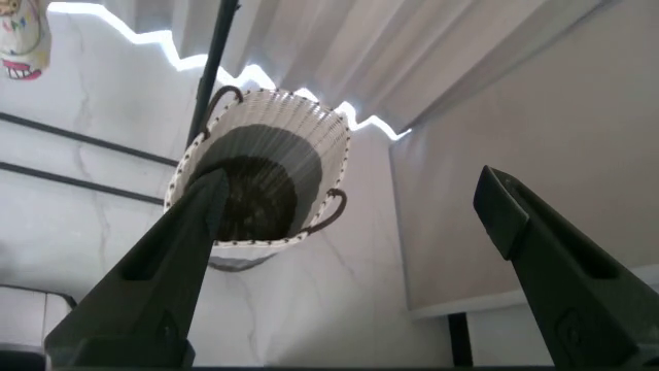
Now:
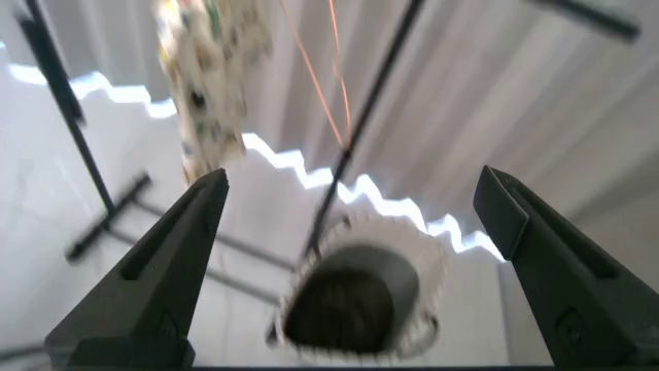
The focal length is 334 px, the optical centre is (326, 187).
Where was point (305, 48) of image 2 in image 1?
out of view
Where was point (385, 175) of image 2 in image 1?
[276, 58]
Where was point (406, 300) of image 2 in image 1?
[308, 183]
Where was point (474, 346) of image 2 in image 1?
[367, 220]
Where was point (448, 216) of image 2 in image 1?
[344, 103]
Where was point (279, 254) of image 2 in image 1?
[156, 149]
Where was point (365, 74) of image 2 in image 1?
out of view
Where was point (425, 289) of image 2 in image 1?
[329, 168]
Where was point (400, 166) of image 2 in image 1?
[291, 42]
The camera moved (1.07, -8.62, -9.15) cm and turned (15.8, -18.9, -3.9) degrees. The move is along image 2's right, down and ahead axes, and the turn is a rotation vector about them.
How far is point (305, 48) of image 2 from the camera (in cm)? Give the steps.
In image 1: out of view, so can't triangulate
Estimated depth ≈ 110.7 cm
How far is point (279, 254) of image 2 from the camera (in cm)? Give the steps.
In image 1: (156, 149)
Lens distortion: small
With the camera's turn undone = (156, 149) rotated by (-15.8, 18.9, 3.9) degrees = (278, 235)
Disparity in y = 235 − 254 = -19 px
Pixels from centre = 235 − 187 = 48 px
Depth = (focal length × move down − pixels from centre × move ahead) ÷ disparity = (334 × (-8.62) − 48 × (-9.15)) ÷ (-19) = (-2879.08 − (-439.2)) ÷ (-19) = -2439.88 ÷ (-19) = 128.4 cm
